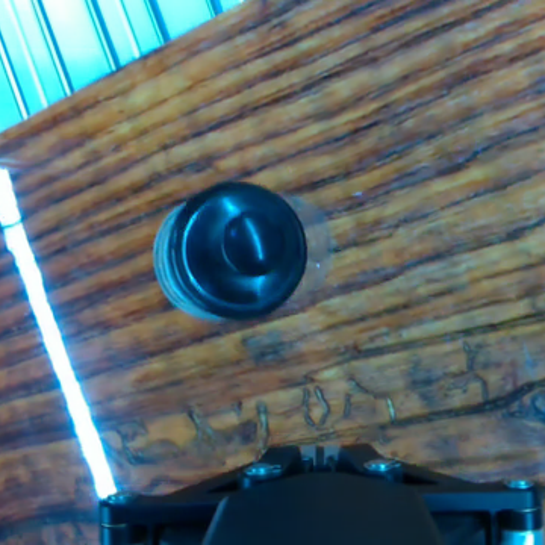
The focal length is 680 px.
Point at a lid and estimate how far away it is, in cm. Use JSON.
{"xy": [236, 239], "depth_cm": 28.1}
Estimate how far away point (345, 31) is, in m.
0.400
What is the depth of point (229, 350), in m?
0.448
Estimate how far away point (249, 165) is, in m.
0.429
